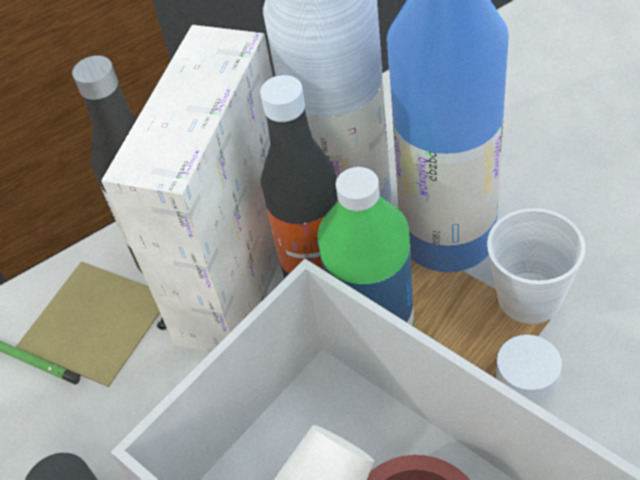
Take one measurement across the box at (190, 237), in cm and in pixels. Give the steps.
Physical size: about 26.3 cm
Edge pixels: (184, 39), (194, 349)
Size in pixels = sqrt((194 - 184)^2 + (349 - 39)^2) = 310 px
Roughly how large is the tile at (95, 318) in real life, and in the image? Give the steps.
Physical size: about 10.2 cm
Edge pixels: (62, 367), (123, 277)
Size in pixels = sqrt((123 - 62)^2 + (367 - 277)^2) = 109 px
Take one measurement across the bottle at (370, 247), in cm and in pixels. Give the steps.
Physical size: about 6.6 cm
Edge pixels: (320, 250), (409, 245)
Size in pixels = sqrt((409 - 320)^2 + (250 - 245)^2) = 89 px
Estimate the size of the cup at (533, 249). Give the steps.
Physical size: about 9.3 cm
Edge pixels: (504, 311), (552, 211)
Size in pixels = sqrt((552 - 504)^2 + (311 - 211)^2) = 111 px
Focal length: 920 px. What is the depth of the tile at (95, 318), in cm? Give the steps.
Depth = focal length * physical size / size in pixels = 920 * 10.2 / 109 = 86.1 cm
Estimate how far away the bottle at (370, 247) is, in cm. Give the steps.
Depth = focal length * physical size / size in pixels = 920 * 6.6 / 89 = 68.2 cm
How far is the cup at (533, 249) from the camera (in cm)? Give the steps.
Depth = focal length * physical size / size in pixels = 920 * 9.3 / 111 = 77.1 cm
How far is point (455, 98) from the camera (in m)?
0.659
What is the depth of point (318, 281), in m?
0.696
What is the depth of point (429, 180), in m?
0.734
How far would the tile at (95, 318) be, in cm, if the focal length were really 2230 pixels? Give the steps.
Depth = focal length * physical size / size in pixels = 2230 * 10.2 / 109 = 208.7 cm
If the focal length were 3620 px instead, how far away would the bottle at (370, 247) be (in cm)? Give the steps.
Depth = focal length * physical size / size in pixels = 3620 * 6.6 / 89 = 268.4 cm
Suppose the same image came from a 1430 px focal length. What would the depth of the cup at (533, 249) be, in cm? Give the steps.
Depth = focal length * physical size / size in pixels = 1430 * 9.3 / 111 = 119.8 cm
